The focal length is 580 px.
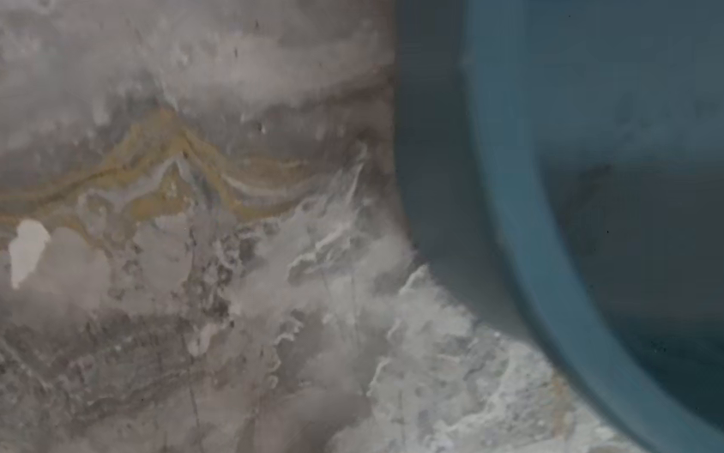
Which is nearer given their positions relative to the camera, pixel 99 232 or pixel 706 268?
pixel 99 232

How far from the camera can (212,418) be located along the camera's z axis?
114 millimetres

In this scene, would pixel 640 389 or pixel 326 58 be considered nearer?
pixel 640 389

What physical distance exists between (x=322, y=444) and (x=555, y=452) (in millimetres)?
54

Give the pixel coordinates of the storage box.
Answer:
[494, 173]

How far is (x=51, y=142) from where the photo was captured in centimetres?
11.0

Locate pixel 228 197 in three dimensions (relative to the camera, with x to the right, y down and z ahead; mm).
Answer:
(-28, -5, 118)

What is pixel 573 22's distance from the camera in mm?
130

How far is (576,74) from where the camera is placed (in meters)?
0.13

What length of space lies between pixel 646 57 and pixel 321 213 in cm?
7.3

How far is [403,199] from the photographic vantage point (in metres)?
0.12

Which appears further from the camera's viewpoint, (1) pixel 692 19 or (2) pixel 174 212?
(1) pixel 692 19

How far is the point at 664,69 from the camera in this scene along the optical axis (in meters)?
0.14

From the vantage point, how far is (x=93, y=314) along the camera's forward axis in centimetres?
11.0

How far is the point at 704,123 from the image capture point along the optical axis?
0.14m

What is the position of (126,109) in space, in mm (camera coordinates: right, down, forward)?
(-47, -21, 114)
